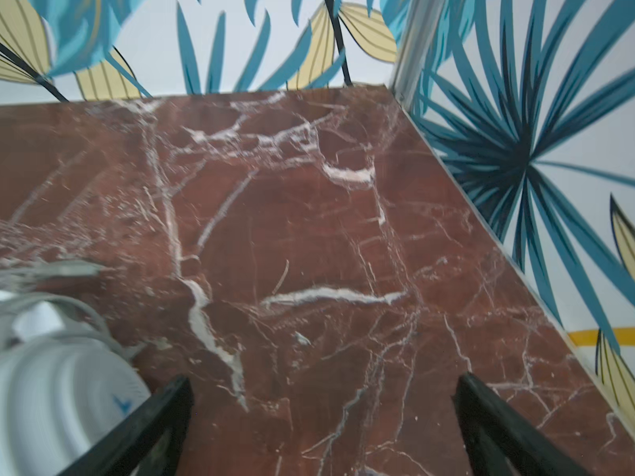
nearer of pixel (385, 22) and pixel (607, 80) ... pixel (607, 80)
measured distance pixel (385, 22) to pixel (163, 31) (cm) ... 33
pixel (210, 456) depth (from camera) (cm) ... 18
